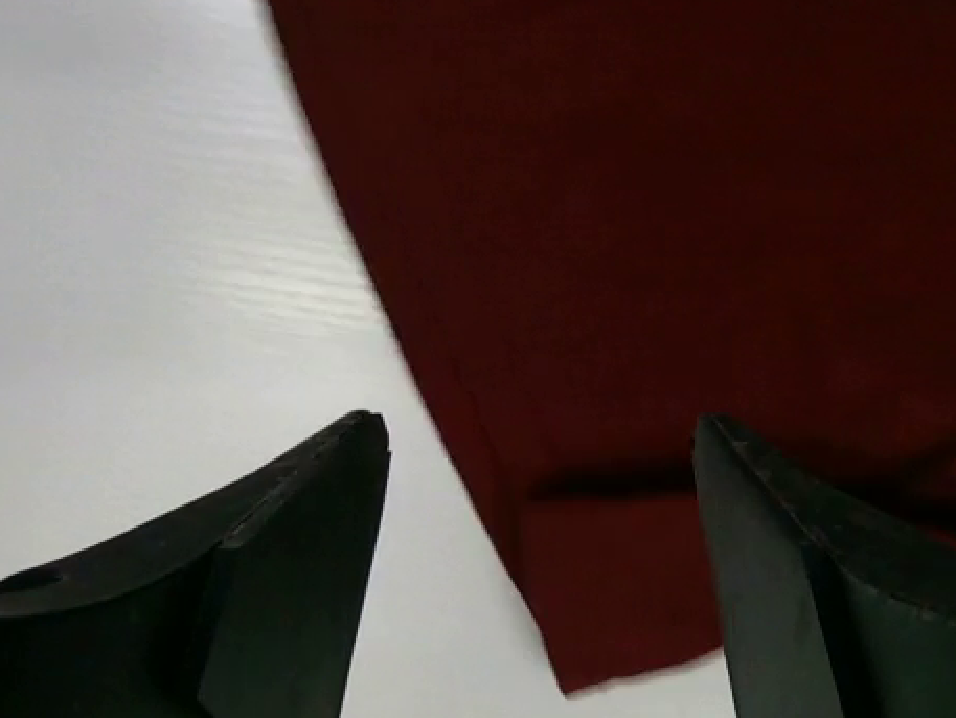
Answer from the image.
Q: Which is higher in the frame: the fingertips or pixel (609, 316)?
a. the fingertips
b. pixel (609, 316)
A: b.
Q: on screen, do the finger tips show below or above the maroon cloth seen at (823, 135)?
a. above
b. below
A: b.
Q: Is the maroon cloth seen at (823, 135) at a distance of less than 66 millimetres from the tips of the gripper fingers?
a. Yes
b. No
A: b.
